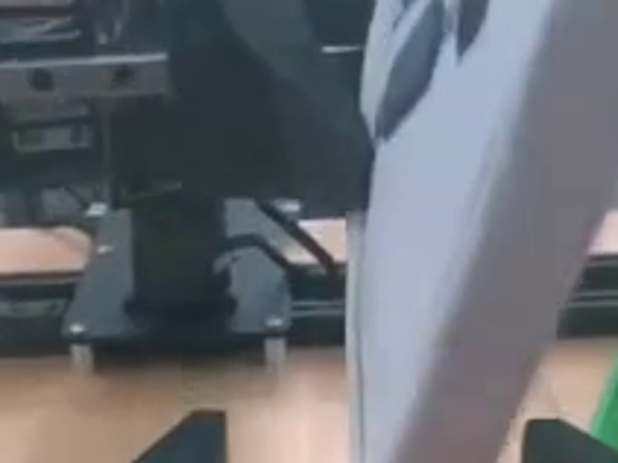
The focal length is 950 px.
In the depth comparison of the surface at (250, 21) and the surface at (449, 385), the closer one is the surface at (449, 385).
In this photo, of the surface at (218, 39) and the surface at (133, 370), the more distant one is the surface at (133, 370).
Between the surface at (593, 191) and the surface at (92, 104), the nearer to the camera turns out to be the surface at (593, 191).
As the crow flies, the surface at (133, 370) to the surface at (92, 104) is 291 millimetres.
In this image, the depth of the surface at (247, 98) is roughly 233 millimetres.
